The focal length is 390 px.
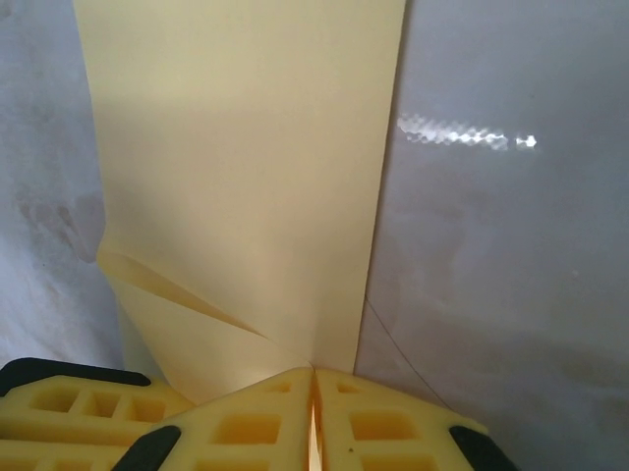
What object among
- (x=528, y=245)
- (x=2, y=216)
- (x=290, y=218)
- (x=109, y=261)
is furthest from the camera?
(x=2, y=216)

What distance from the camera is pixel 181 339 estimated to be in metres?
0.12

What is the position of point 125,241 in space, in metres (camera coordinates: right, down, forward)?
(-0.061, 0.001, 0.123)

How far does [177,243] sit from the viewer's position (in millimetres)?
108

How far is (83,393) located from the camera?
0.11 m

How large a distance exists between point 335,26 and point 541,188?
4.3cm

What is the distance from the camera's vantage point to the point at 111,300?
0.14 metres

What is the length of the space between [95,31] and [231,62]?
0.05 metres

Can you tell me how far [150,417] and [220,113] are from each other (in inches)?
3.64

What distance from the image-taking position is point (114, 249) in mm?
128

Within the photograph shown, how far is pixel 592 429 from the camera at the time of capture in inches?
2.41

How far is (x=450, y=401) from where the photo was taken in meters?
0.07

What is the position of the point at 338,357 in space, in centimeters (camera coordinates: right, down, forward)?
(0.5, 2.7, 8.7)

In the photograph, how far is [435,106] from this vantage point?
6.1cm

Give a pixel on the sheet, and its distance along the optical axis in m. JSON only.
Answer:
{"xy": [246, 147], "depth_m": 0.085}

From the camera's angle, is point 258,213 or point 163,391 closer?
point 258,213

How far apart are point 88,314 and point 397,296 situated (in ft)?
0.44

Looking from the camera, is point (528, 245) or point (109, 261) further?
point (109, 261)
